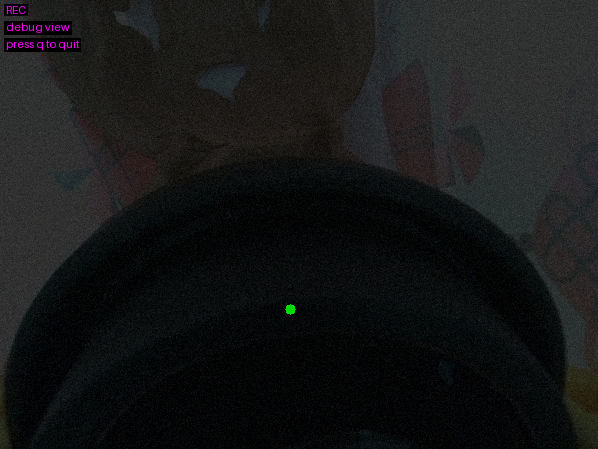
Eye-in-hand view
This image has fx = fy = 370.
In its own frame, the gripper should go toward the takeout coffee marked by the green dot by 0.2 centimeters left and 3.2 centimeters up.
